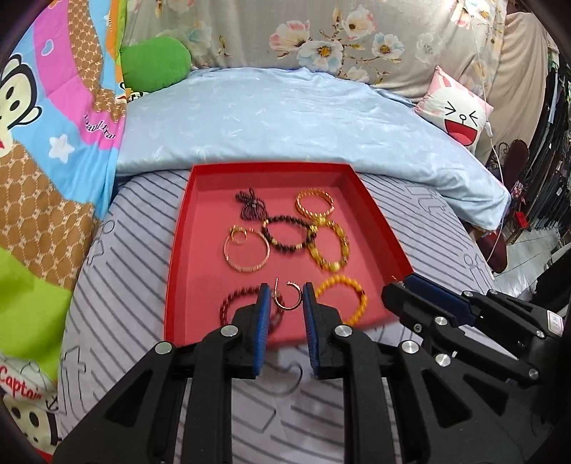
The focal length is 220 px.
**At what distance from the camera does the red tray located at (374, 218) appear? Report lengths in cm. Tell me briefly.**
Maybe 26.6 centimetres.

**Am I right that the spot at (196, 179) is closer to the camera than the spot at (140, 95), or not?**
Yes

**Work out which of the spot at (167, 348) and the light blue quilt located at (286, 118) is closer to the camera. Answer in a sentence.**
The spot at (167, 348) is nearer.

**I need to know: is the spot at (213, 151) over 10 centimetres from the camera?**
Yes

